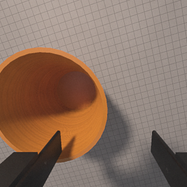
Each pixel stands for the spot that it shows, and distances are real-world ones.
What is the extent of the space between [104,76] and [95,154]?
0.123 meters

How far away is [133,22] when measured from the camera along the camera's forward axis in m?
0.145

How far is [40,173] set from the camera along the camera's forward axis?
2.65 inches

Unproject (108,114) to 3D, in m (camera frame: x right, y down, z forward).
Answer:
(0.023, 0.031, 0.172)

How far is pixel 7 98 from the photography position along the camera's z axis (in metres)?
0.102

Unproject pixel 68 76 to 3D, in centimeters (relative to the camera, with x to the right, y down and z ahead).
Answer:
(-3.3, -2.3, 16.3)

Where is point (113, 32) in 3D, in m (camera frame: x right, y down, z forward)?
(0.027, -0.078, 0.150)

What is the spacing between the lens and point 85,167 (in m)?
0.193

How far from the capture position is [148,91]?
6.24 inches

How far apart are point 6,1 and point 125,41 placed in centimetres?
15.6

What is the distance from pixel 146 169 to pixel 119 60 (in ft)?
0.571

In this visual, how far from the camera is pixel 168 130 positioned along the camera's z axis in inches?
6.53

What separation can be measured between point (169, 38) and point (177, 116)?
0.352ft

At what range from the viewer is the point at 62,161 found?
0.094 m

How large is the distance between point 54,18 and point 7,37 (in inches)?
2.66

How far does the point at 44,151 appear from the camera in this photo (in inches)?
2.83

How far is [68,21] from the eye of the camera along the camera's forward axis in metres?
0.154
